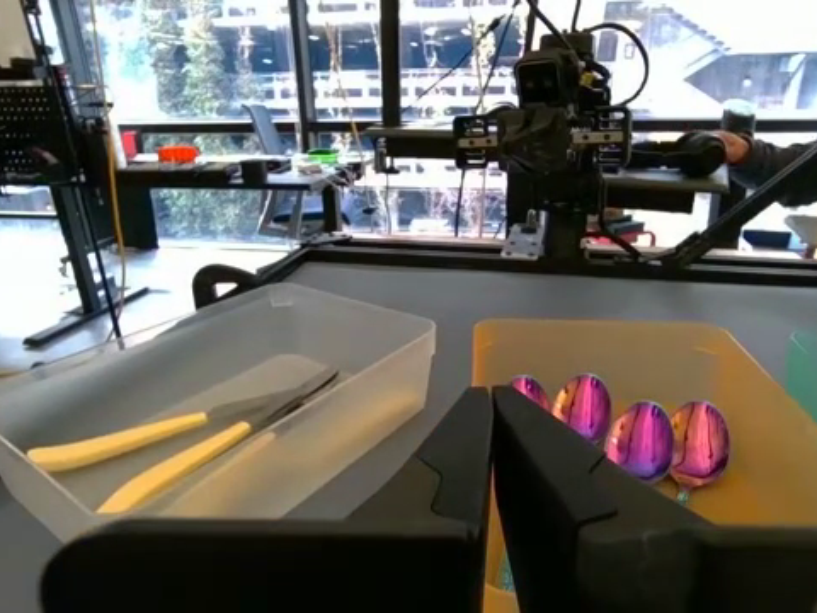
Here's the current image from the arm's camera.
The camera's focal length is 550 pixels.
**Relative to the gripper's current aim, how far over and up or down is the knives at pixel (142, 441)? Answer in mm. Digits only. Count left and down as positive.**
(213, 158)

**Camera-to-knives at pixel (142, 441) range? Answer in mm. Digits only.**
378

